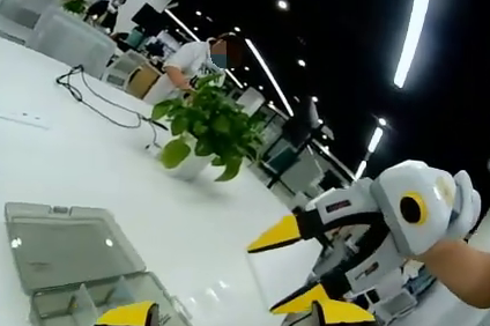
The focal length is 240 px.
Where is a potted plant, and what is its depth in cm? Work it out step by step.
Pixel: (213, 133)
Edges: (165, 165), (237, 105)
Size in pixels = √((237 − 165)² + (165 − 105)²) = 94 px
Physical size ≈ 27.1 cm
Distance = focal length × physical size ÷ size in pixels = 240 × 27.1 ÷ 94 = 69.2 cm
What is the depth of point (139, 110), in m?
0.995
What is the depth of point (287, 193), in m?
5.972
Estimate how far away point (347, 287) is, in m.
0.175
